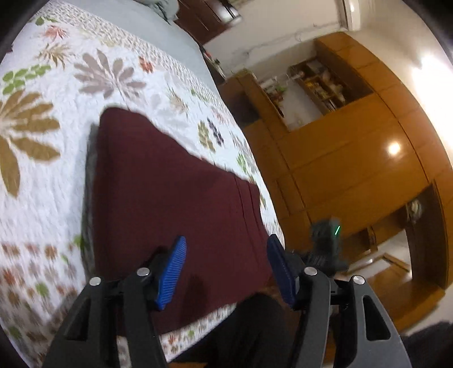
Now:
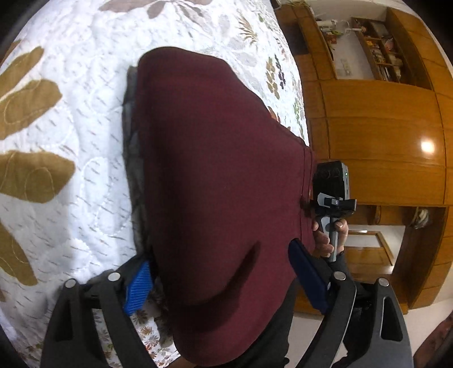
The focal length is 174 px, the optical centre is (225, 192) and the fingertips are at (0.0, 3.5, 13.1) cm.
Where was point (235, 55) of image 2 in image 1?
[164, 121]
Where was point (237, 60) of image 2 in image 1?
[166, 124]
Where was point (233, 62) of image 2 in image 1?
[162, 125]
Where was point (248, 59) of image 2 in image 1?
[178, 123]
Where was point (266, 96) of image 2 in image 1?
[199, 150]
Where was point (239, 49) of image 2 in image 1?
[169, 117]
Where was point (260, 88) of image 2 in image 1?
[191, 144]
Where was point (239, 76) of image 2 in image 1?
[168, 136]
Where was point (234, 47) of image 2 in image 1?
[164, 116]
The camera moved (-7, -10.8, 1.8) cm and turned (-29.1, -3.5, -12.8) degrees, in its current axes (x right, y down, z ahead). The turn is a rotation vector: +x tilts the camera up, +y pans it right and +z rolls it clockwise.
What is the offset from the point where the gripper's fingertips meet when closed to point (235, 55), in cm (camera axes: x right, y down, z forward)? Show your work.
Same point in image 1: (164, 121)
Lens distortion: too large to triangulate
Estimated depth ≈ 18.6 cm
Right of the camera ≈ 1.3 cm
Down from the camera ≈ -19.1 cm
From the fingertips = (right, down, depth) − fingertips = (1.3, -19.1, 18.6) − (0.0, 3.5, 13.1) = (1.3, -22.6, 5.5) cm
If I closed now, would that point be between the fingertips? no
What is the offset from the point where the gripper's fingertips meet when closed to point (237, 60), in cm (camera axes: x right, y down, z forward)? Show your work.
Same point in image 1: (166, 124)
Lens distortion: too large to triangulate
Estimated depth ≈ 19.2 cm
Right of the camera ≈ 1.6 cm
Down from the camera ≈ -18.5 cm
From the fingertips = (right, down, depth) − fingertips = (1.6, -18.5, 19.2) − (0.0, 3.5, 13.1) = (1.6, -22.0, 6.1) cm
If I closed now, would that point be between the fingertips? no
